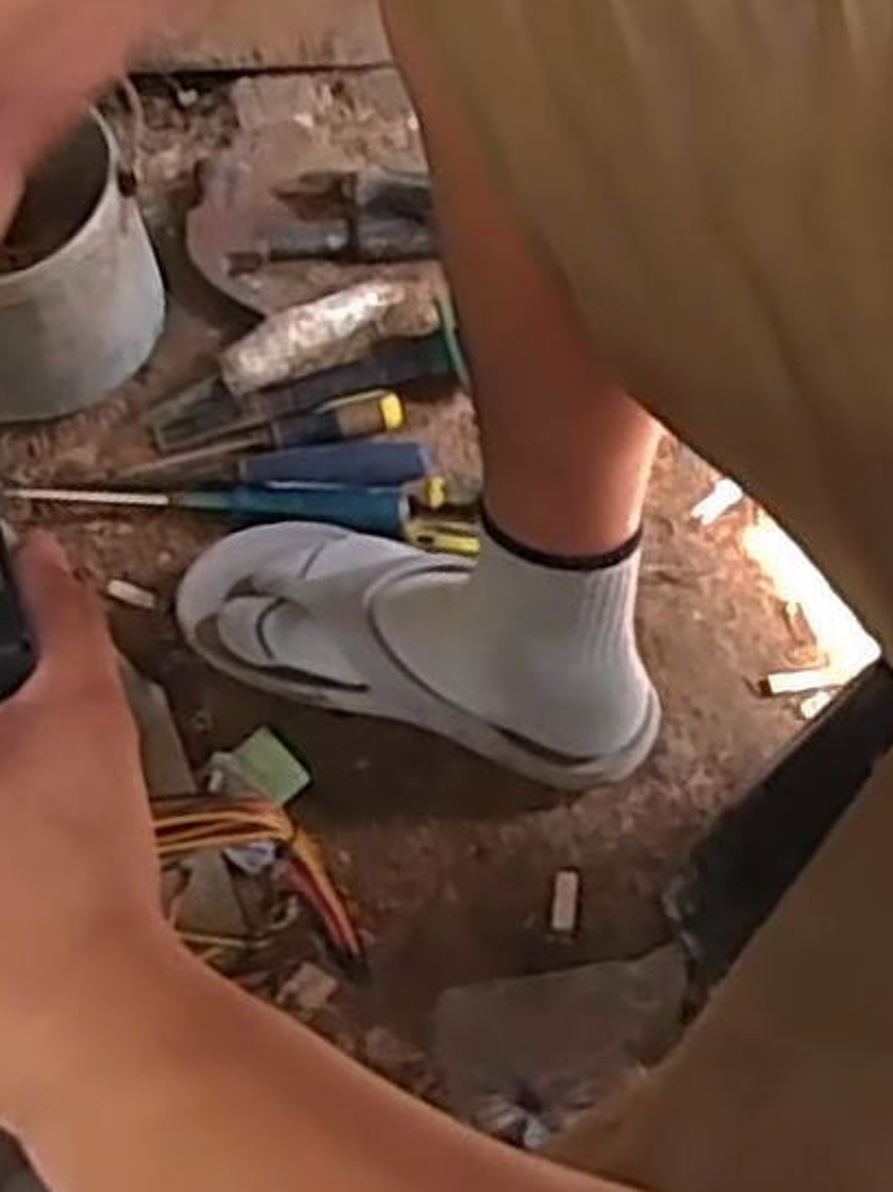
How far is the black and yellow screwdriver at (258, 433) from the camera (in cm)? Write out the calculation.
Edges: (132, 471), (405, 421)
Real span parallel to the image plane ≈ 17.0 cm
Apparent span = √((405 - 132)² + (471 - 421)²) = 278 px
Focal length ≈ 1500 px
Distance from the camera = focal length · real span / apparent span = 1500 · 17.0 / 278 = 91.7 cm
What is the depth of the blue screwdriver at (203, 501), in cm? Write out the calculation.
Edges: (8, 491), (409, 511)
Real span parallel to the image plane ≈ 24.3 cm
Apparent span = √((409 - 8)² + (511 - 491)²) = 401 px
Distance from the camera = focal length · real span / apparent span = 1500 · 24.3 / 401 = 90.9 cm
